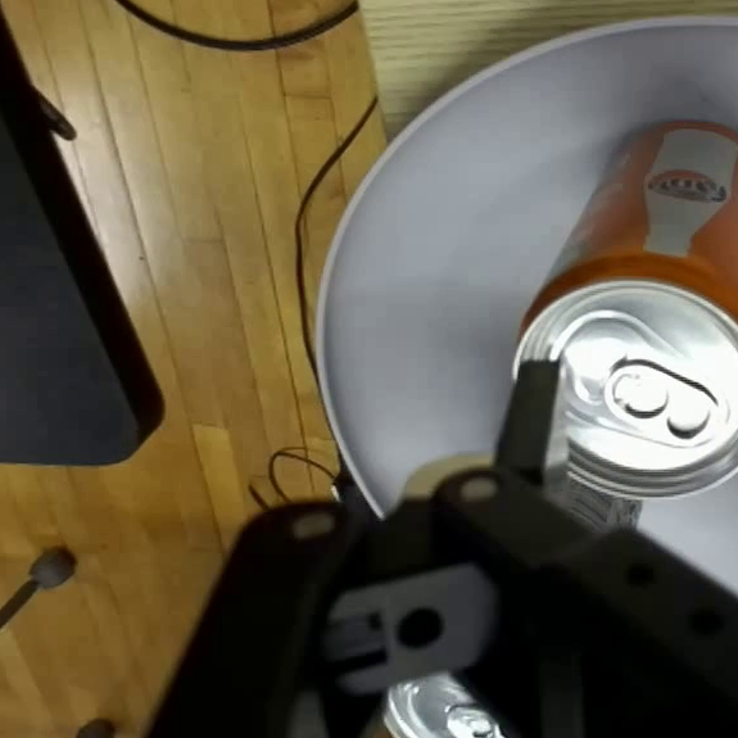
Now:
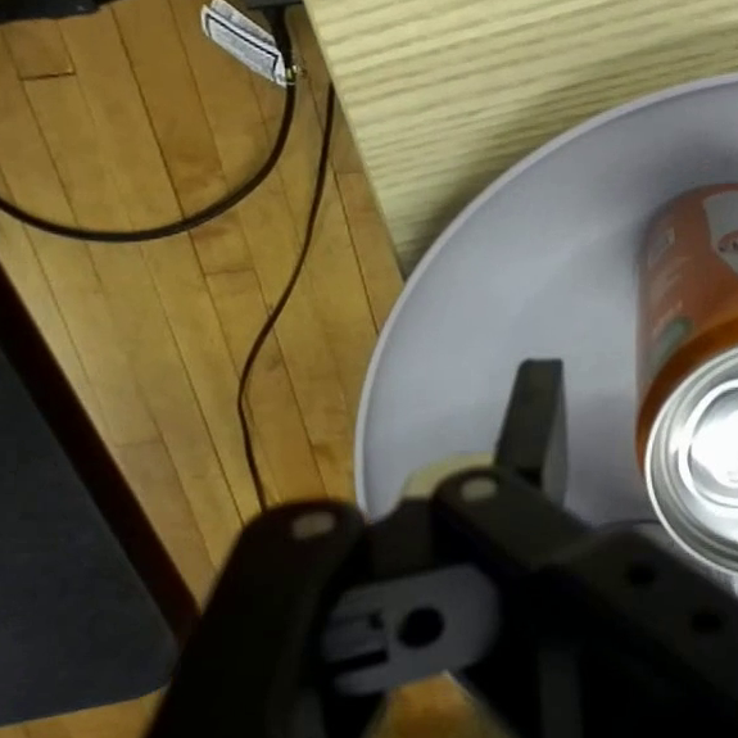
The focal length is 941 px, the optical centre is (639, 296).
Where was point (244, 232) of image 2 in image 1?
[327, 61]
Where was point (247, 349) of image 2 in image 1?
[312, 174]
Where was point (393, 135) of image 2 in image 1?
[396, 10]
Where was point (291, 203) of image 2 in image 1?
hidden
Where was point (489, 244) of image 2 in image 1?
[466, 132]
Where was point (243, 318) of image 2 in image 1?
[313, 144]
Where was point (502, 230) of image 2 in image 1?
[479, 122]
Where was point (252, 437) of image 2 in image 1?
[305, 258]
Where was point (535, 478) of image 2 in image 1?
on the gripper
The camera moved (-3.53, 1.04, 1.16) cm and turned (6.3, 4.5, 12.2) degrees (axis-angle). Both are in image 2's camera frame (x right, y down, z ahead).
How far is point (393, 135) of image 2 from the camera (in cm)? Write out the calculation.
Match in image 1: (396, 10)
Lens distortion: small
Without the rotation = (396, 10) rotated by (-6.3, -4.5, -12.2) degrees = (278, 178)
Parallax in x = 278 - 393 = -115 px
Pixels from centre = 278 - 639 = -361 px
Depth = (focal length * move right - pixels from centre * move ahead) / parallax = (941 * (-3.53) - (-361) * 1.16) / (-115) = (-3321.73 - (-418.76)) / (-115) = -2902.97 / (-115) = 25.2 cm
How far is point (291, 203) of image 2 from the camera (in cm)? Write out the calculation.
Match in image 1: hidden, so can't triangulate
Depth by eye ≈ 108.9 cm
